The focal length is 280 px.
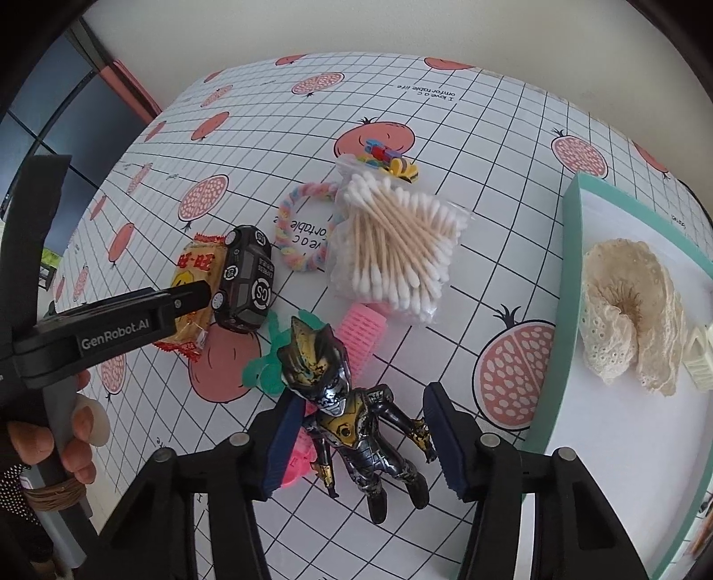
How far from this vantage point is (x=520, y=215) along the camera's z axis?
0.160m

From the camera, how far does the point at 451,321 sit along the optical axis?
15.4 centimetres

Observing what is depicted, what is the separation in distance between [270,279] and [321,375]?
9.4cm

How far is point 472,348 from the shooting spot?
5.80 inches

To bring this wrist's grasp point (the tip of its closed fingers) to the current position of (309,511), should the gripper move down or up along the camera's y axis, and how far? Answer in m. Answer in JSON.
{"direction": "down", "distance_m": 0.088}

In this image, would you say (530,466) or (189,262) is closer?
(530,466)

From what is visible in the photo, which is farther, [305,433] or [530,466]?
[305,433]

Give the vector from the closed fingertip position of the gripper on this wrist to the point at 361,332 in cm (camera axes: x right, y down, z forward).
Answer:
(0.3, -2.4, 1.8)

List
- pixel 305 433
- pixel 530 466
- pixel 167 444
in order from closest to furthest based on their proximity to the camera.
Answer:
pixel 530 466, pixel 305 433, pixel 167 444

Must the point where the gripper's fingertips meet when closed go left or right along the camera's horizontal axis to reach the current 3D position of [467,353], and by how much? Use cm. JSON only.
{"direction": "right", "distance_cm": 6.4}

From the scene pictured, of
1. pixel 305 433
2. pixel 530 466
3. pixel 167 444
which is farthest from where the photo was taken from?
pixel 167 444

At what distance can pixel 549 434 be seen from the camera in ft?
0.325

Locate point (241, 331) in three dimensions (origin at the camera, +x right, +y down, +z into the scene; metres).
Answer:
(-0.074, 0.015, 0.168)

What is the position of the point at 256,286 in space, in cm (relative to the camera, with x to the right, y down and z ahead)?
(-6.1, -1.4, 16.2)

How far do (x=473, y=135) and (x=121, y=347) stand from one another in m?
0.297

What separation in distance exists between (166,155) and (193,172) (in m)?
0.139

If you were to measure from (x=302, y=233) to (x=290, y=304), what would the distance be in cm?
5.3

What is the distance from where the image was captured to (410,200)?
148mm

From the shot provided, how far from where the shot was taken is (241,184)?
0.225 meters

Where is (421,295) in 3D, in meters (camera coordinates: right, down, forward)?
(0.035, -0.008, 0.141)

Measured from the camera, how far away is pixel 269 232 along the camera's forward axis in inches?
7.84

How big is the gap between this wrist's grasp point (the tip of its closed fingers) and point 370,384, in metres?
0.027

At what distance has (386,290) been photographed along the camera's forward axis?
13.9 centimetres

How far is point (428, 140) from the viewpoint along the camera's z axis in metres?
0.194

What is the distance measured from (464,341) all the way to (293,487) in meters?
0.137

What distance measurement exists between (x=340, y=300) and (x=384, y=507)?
5.00 inches
